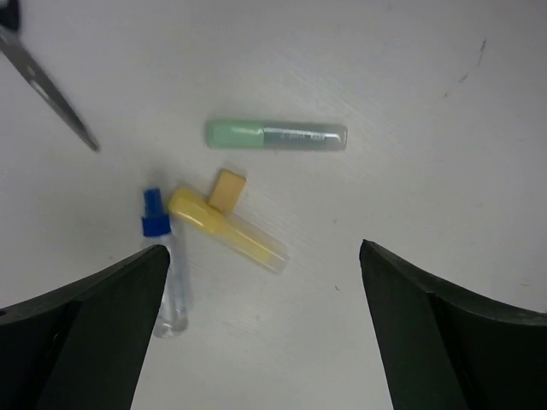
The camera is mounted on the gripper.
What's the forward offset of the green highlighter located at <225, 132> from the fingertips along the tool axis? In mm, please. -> 140 millimeters
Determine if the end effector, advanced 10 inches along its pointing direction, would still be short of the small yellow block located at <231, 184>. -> nope
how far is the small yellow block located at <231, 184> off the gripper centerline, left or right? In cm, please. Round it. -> left 3 centimeters
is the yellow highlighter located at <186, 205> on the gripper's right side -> nope
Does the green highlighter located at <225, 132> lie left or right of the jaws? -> left
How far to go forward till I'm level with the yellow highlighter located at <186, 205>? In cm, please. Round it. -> 10 centimeters
